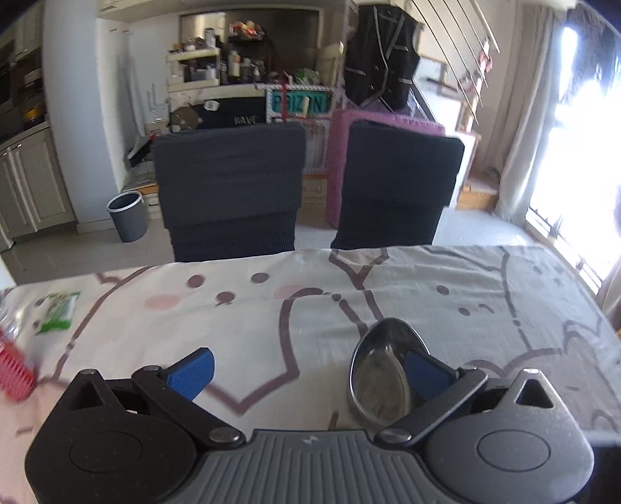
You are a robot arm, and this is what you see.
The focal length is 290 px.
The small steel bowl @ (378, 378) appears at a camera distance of 25.6 centimeters.
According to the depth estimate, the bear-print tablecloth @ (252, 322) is 31.5 centimeters from the camera.
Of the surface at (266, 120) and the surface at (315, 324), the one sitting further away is the surface at (266, 120).
